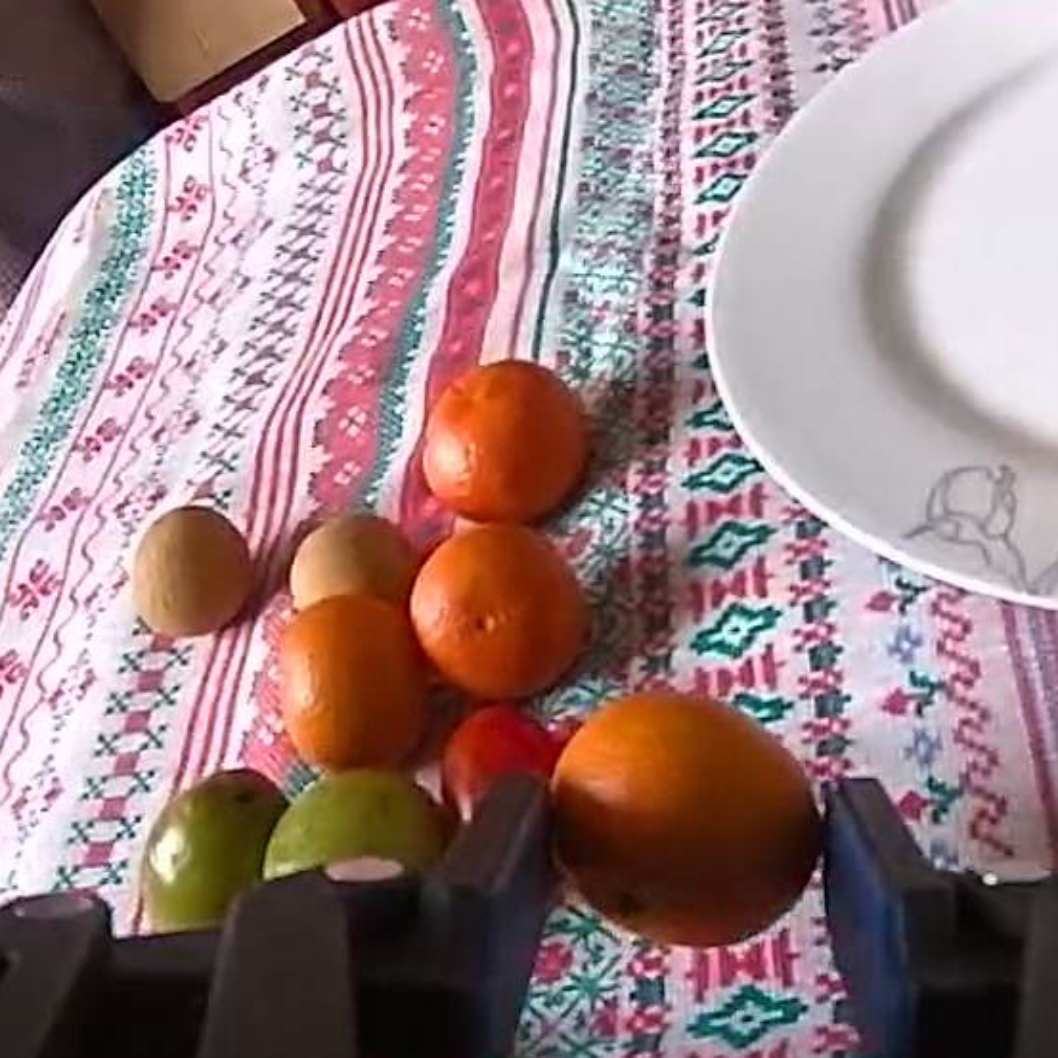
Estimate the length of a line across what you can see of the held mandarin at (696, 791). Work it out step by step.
Real size: about 2.5 cm
Edges: (626, 932), (737, 712)
Apparent size = sqrt((737 - 626)^2 + (932 - 712)^2) = 246 px
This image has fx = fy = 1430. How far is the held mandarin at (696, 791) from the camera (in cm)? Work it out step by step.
Distance from the camera = focal length * real size / apparent size = 1430 * 2.5 / 246 = 14.5 cm
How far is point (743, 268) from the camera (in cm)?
28.3
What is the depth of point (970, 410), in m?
0.24
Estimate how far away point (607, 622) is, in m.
0.25
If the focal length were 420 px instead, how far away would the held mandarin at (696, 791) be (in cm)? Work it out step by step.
Distance from the camera = focal length * real size / apparent size = 420 * 2.5 / 246 = 4.3 cm
